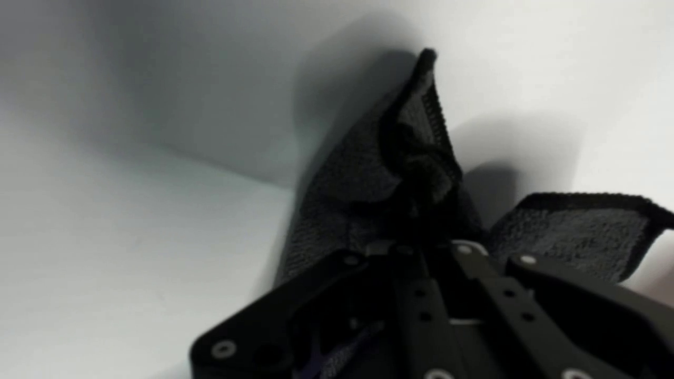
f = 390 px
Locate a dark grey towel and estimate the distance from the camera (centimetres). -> (342, 220), 17 centimeters
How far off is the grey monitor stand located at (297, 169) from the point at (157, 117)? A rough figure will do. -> not found
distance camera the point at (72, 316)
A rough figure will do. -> roughly 18 centimeters
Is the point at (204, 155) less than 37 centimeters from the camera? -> yep
